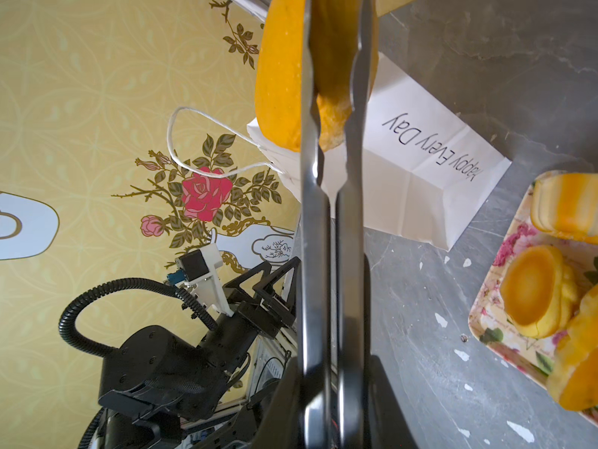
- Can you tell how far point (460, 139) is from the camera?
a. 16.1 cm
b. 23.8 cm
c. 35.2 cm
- b
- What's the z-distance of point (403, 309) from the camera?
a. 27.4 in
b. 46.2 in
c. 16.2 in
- c
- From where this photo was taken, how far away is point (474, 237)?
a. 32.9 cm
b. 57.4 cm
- a
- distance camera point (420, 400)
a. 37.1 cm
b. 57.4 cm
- a
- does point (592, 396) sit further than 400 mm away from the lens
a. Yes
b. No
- b
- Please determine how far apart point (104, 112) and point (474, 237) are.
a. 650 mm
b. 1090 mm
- a
